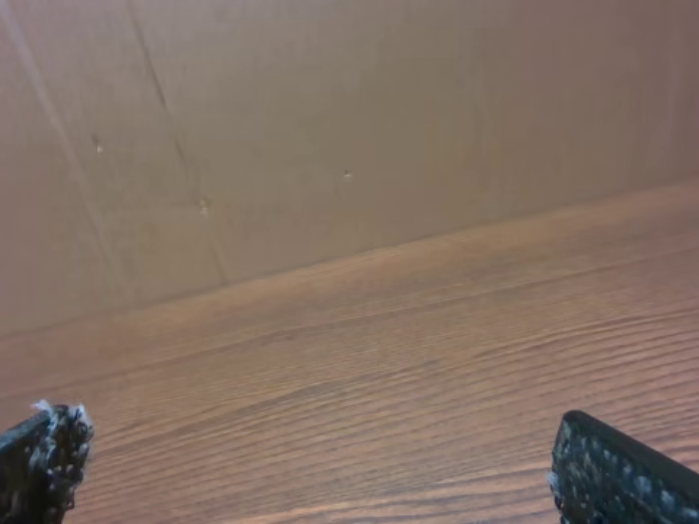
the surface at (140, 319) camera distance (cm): 61.1
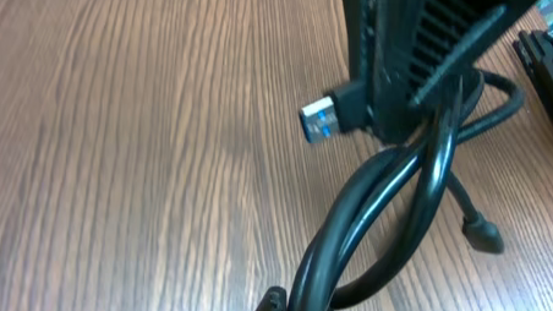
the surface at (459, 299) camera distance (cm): 27.9
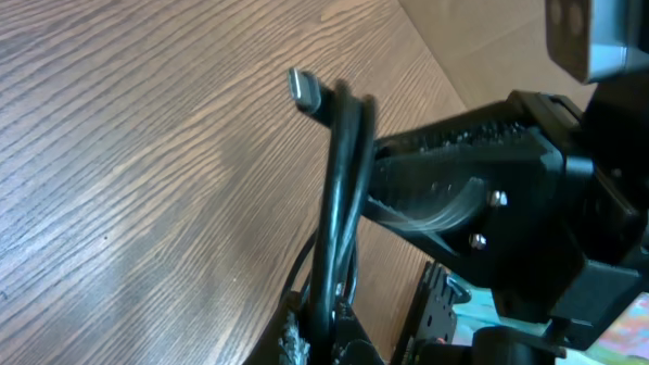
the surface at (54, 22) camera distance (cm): 28.6
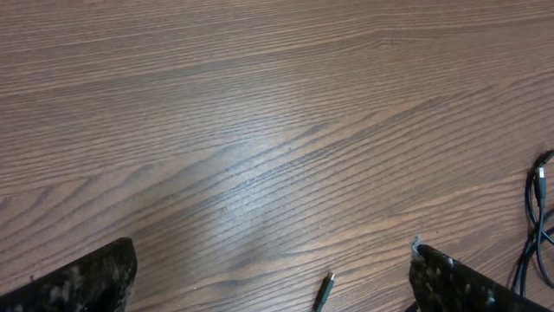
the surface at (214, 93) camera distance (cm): 29.8
